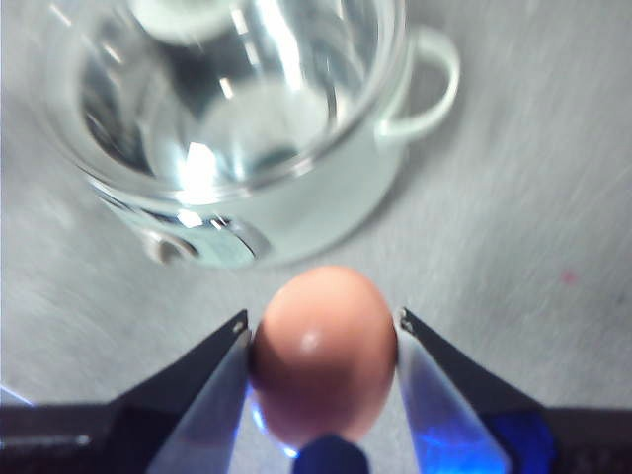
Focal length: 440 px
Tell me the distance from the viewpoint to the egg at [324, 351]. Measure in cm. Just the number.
11.0
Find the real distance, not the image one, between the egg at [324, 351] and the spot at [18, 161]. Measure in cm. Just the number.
46.7
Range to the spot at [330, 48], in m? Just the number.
0.363
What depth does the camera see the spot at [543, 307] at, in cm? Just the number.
33.2
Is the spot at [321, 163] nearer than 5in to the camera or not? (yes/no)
no
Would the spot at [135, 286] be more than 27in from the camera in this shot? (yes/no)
no
